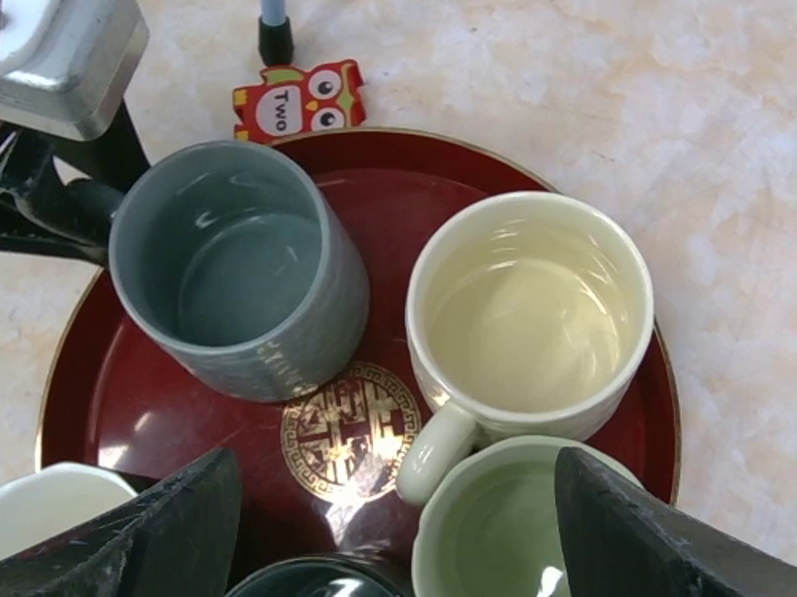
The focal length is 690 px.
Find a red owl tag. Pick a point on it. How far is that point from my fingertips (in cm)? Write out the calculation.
Where the fingertips would meet: pixel (396, 465), depth ~ 14.9 cm
Red owl tag: pixel (303, 101), depth ~ 36.7 cm
Ahead = object depth - fingertip depth = 36.7 - 14.9 = 21.8 cm
Right of the fingertips ~ -5.6 cm
Down from the fingertips ~ -16.3 cm
Distance = sqrt(ahead**2 + right**2 + down**2) = sqrt(21.8**2 + (-5.6)**2 + (-16.3)**2) = 27.8 cm
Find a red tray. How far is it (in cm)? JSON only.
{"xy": [133, 420], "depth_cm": 35.8}
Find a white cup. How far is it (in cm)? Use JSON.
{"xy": [53, 500], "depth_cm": 23.5}
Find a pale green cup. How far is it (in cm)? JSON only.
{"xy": [492, 588], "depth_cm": 26.6}
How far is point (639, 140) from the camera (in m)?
0.359
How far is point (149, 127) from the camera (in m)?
0.397
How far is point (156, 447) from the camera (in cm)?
35.3
